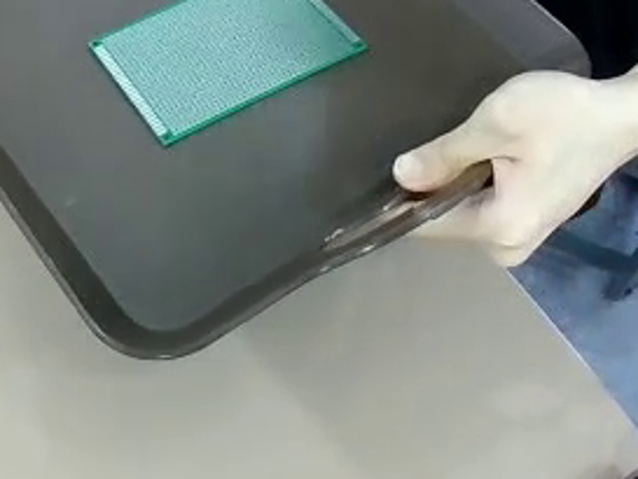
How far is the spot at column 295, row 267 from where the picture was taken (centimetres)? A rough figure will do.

Approximately 37 cm

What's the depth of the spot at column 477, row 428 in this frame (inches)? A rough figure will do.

Approximately 22 in

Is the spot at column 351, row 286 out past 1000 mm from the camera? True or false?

False

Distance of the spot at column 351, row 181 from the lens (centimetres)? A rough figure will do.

Approximately 42 cm

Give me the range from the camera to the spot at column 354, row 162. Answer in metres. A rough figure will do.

Approximately 0.42 m

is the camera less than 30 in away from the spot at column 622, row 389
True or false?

False

